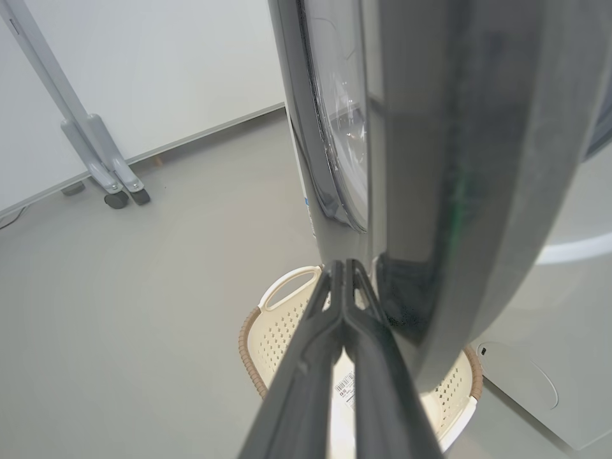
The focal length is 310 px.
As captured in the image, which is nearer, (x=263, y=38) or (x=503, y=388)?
(x=503, y=388)

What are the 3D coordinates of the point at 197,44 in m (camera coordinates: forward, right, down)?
(1.061, -0.350, -0.600)

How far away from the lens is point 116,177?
1084 mm

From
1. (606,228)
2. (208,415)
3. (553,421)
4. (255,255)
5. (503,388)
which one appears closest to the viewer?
(606,228)

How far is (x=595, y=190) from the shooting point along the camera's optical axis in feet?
0.73

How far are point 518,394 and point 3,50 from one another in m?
1.29

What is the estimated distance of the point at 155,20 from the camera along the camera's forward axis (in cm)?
96.8

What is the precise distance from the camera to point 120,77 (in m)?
1.00

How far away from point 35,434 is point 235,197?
2.158 feet

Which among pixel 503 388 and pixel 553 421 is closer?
pixel 553 421

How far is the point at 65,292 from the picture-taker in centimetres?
76.9

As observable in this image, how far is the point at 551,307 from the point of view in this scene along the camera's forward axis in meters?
0.28

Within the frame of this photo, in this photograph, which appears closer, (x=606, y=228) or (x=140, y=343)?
(x=606, y=228)

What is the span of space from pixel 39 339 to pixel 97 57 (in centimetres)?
75.4

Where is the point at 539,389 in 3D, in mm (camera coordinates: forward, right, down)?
(346, 282, 195)

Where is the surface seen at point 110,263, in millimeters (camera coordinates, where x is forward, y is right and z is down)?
(826, -472, 84)

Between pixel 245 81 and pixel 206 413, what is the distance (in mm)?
1094

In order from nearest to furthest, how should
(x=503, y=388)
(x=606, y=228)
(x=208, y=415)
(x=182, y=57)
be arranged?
(x=606, y=228), (x=503, y=388), (x=208, y=415), (x=182, y=57)

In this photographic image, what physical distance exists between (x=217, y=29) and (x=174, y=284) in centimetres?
84.6

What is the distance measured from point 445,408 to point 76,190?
1.24m

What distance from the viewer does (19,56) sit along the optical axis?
0.84 meters

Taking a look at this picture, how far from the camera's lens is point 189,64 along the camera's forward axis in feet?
3.55

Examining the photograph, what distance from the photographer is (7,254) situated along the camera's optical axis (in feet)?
2.99
